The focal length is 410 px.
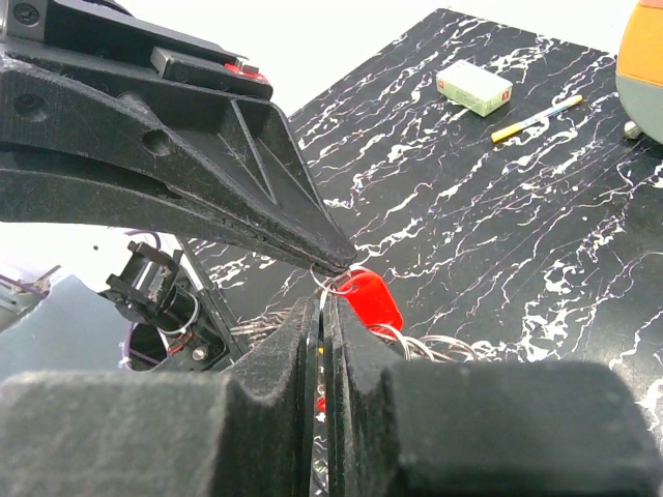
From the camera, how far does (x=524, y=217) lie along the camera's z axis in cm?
51.2

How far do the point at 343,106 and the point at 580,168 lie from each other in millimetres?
421

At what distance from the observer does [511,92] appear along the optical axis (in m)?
0.626

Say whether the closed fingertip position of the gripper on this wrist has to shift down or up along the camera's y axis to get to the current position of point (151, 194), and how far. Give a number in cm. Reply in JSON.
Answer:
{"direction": "up", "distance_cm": 3.7}

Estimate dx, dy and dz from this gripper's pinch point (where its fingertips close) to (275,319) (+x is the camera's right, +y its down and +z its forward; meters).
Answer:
(-0.068, 0.073, 0.395)

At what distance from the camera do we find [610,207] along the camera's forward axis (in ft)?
1.589

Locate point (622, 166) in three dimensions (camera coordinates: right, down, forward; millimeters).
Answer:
(367, -109, 511)

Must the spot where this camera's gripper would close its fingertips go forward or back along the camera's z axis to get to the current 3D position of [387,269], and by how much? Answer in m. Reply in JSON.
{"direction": "forward", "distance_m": 0.384}

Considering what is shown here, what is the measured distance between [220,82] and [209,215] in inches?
2.18

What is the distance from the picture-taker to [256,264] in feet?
2.005

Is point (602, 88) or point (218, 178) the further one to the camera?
point (602, 88)

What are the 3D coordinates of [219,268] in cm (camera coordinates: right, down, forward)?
(-17.5, 2.5, 63.2)

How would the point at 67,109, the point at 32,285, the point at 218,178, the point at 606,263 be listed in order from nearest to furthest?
the point at 67,109, the point at 218,178, the point at 606,263, the point at 32,285

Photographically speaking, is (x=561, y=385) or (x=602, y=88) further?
(x=602, y=88)

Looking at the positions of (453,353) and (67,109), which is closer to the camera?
(67,109)

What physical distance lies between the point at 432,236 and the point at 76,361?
563 millimetres

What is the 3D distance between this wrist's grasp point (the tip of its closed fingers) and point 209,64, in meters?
0.099

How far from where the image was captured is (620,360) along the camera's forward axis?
1.286 feet

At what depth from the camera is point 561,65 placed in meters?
0.646

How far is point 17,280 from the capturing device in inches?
28.53

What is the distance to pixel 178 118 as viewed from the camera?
0.152m

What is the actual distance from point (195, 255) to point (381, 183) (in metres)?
0.320

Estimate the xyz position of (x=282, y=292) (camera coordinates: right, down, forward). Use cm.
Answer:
(-6.9, 5.6, 56.7)

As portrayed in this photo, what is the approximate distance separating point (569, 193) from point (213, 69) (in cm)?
49.7

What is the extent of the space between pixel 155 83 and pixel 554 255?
467mm

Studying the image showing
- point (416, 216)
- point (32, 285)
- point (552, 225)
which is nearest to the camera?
point (552, 225)

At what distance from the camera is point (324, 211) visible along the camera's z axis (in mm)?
167
